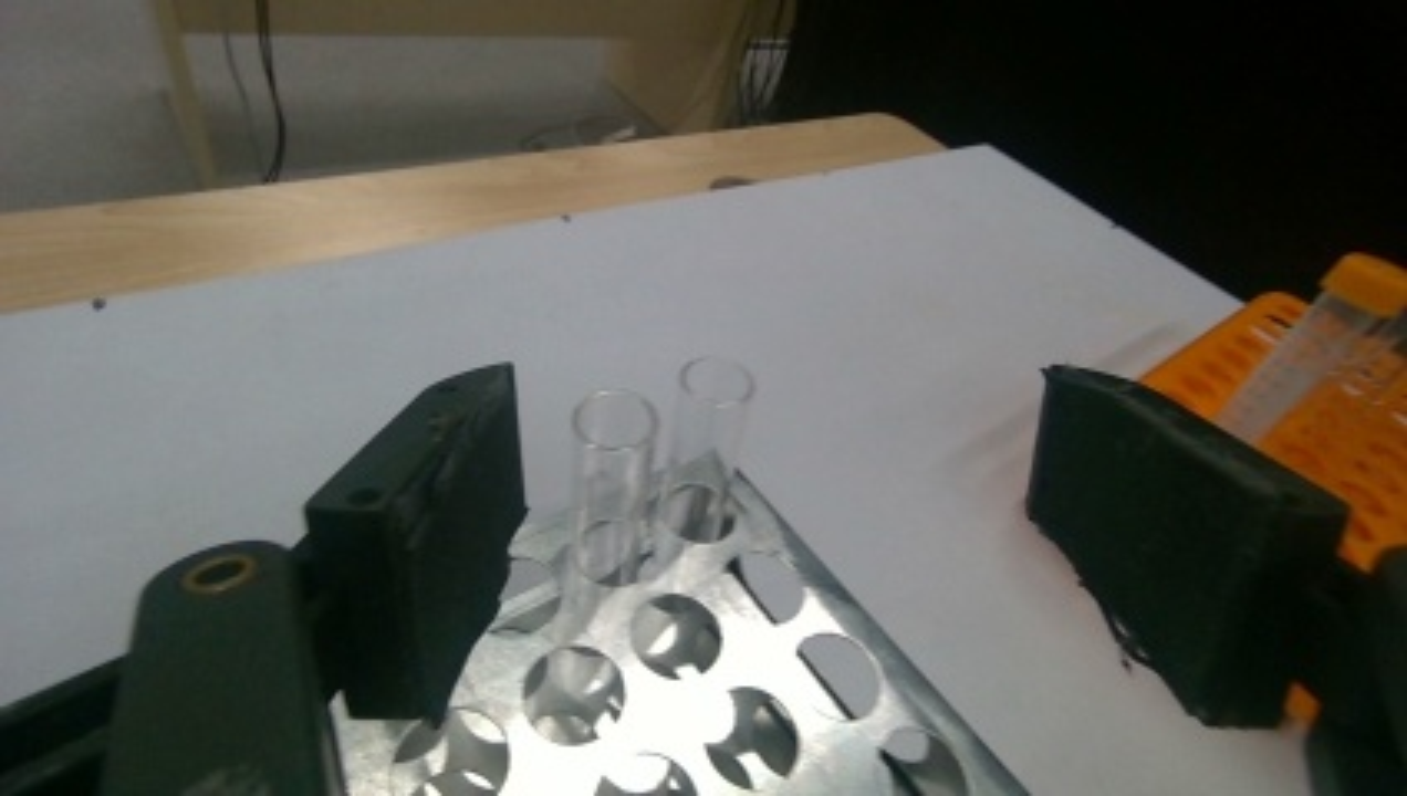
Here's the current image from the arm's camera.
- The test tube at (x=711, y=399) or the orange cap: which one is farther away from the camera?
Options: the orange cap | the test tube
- the orange cap
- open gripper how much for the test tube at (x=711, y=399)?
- 0.014 meters
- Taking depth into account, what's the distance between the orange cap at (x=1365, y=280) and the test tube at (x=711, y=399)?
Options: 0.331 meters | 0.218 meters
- 0.218 meters
